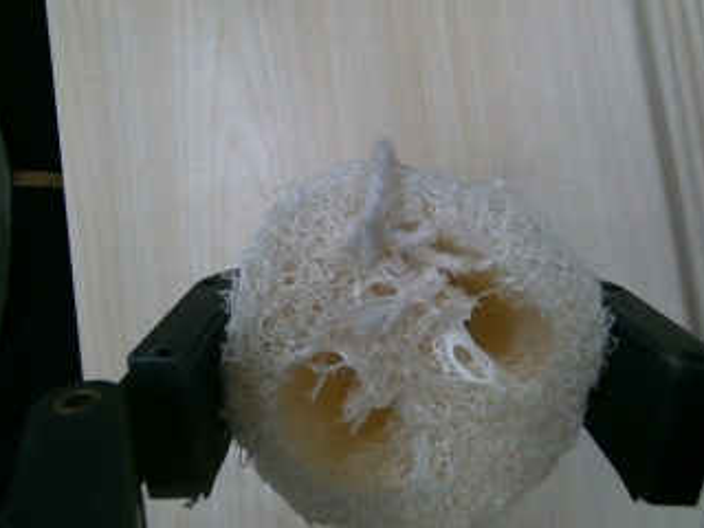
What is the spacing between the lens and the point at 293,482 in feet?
0.217

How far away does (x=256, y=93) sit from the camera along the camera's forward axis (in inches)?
6.68

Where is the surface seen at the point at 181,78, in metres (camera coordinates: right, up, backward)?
(-0.062, 0.068, -0.174)

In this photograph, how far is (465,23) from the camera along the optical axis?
0.161 metres

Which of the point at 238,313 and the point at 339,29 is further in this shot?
the point at 339,29

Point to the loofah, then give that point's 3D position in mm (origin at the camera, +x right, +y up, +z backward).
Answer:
[412,339], at (8, -10, -61)

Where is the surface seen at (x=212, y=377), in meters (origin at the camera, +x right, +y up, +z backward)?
(-0.020, -0.017, -0.070)

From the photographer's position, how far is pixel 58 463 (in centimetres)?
5.2

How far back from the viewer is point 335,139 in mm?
165

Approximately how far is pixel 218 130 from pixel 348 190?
0.126m

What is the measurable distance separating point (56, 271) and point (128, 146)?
0.154m

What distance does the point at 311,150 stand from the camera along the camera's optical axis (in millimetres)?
166

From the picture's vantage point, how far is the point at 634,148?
5.95 inches

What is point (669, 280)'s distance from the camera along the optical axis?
0.148 m

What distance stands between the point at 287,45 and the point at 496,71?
0.073 m

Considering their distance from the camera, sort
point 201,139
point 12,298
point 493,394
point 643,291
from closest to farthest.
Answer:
point 493,394
point 643,291
point 201,139
point 12,298

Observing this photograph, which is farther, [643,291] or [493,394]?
[643,291]

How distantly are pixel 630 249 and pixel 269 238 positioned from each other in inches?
5.22
